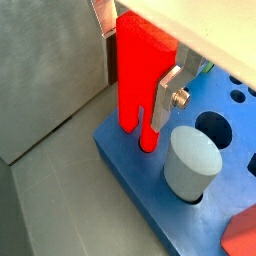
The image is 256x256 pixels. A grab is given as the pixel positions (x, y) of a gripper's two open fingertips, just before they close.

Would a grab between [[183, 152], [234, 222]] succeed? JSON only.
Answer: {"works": false, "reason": "finger_hits_object"}

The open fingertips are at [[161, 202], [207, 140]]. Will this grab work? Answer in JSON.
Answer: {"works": true}

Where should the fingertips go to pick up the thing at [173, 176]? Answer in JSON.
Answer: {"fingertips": [[161, 145], [217, 191]]}

